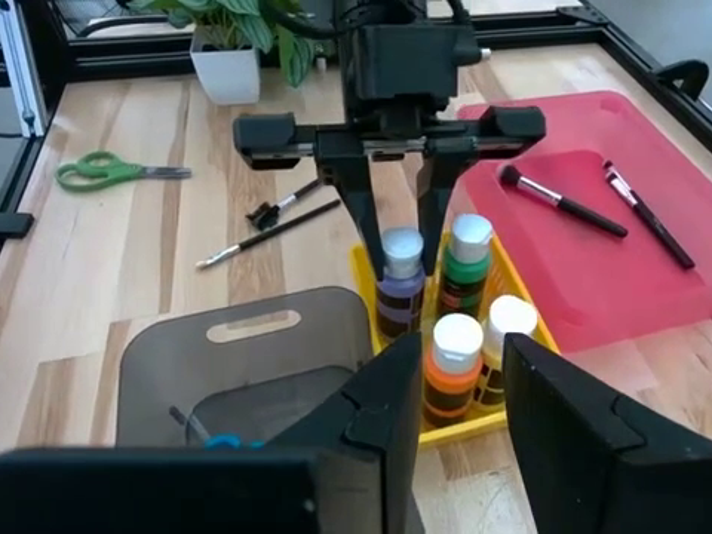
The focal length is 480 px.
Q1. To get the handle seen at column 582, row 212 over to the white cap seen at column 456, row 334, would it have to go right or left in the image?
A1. Left.

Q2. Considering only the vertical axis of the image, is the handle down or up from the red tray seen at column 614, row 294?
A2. Up.

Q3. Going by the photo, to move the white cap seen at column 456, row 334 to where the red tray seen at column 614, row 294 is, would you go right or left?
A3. Right.

